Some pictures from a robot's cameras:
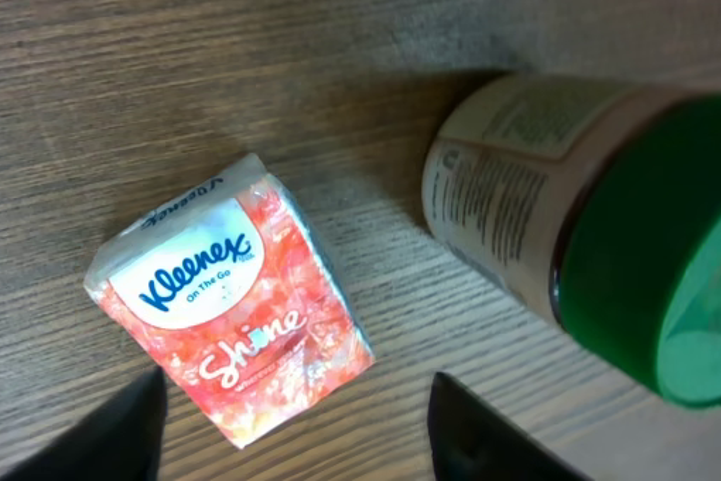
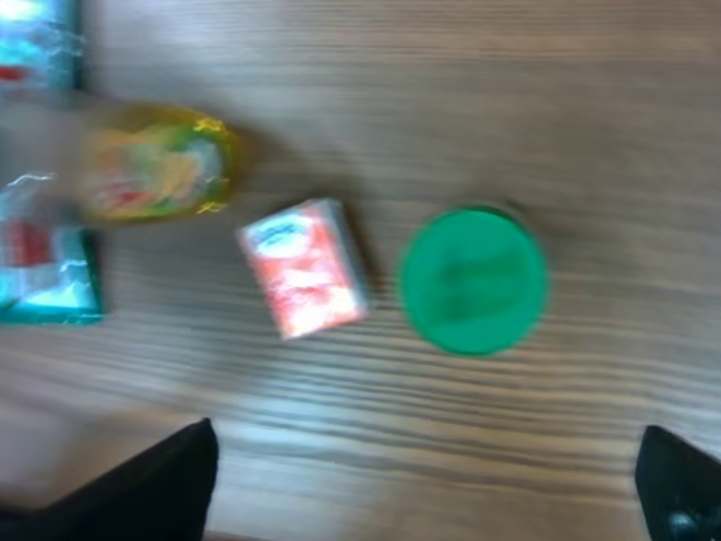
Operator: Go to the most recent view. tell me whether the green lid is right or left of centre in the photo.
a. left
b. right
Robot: b. right
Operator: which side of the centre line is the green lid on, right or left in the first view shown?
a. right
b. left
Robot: a. right
